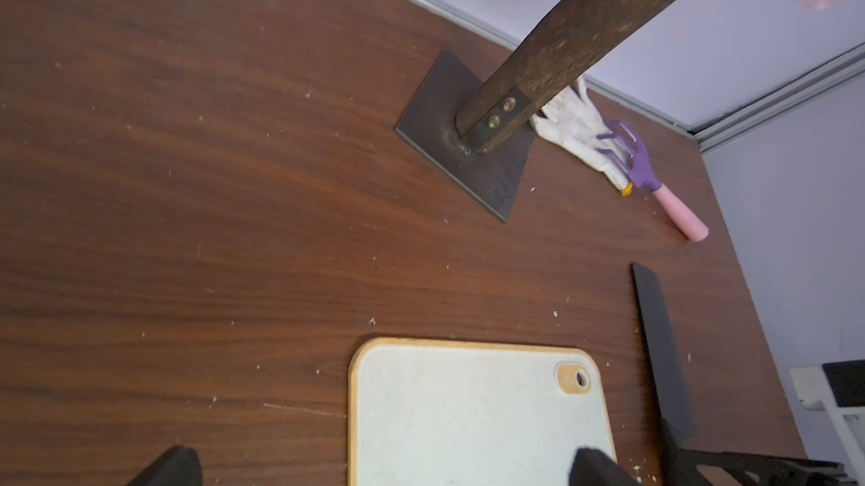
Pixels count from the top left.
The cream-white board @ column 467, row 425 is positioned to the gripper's right.
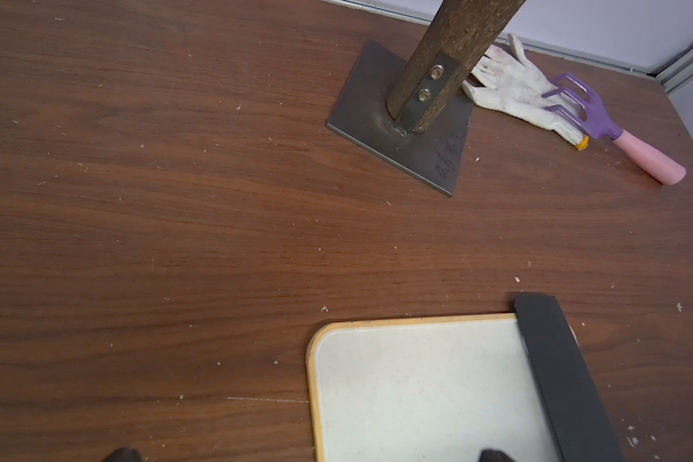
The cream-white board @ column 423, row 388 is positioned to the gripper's right.
